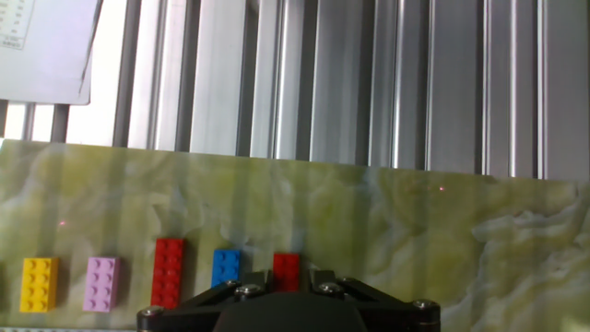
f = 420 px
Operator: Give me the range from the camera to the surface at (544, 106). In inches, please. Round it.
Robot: Approximately 11 in.
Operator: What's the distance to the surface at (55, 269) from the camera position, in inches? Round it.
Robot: Approximately 10 in.
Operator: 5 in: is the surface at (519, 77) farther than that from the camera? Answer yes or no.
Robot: Yes.
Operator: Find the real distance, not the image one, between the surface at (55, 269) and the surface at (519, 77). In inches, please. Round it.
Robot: Approximately 13 in.
